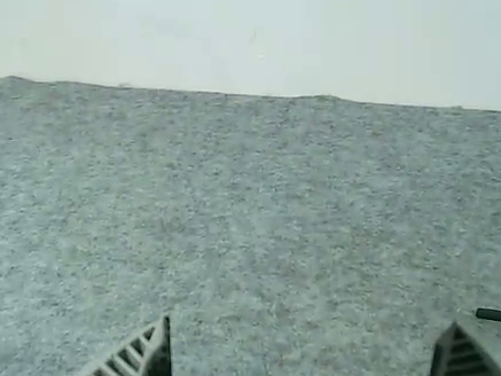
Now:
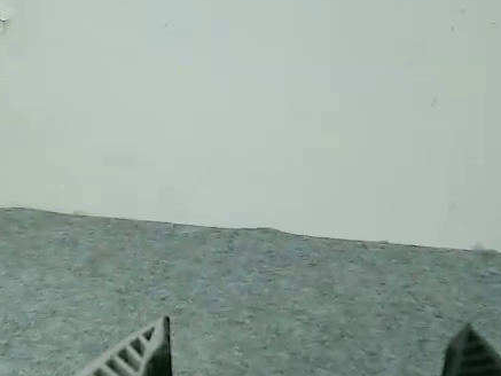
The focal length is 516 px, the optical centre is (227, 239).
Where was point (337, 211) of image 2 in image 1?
[406, 73]
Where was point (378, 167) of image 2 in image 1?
[459, 18]
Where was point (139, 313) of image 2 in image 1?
[192, 189]
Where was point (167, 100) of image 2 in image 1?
out of view
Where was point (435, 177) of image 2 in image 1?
out of view
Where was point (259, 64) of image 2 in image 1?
out of view
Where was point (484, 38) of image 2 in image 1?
out of view
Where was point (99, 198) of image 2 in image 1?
[144, 68]
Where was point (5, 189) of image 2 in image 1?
[46, 61]
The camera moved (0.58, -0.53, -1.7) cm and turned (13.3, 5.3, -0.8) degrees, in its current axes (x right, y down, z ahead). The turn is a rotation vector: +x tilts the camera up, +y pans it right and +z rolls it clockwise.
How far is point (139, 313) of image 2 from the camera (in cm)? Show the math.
In image 1: (192, 189)
Lens distortion: small
Without the rotation = (192, 189) rotated by (-13.3, -5.3, 0.8) degrees = (143, 309)
Disparity in x = 143 - 139 = 4 px, too small to triangulate
Depth: about 37.3 cm
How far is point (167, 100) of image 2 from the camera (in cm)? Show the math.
In image 1: out of view, so can't triangulate
Depth: about 45.0 cm
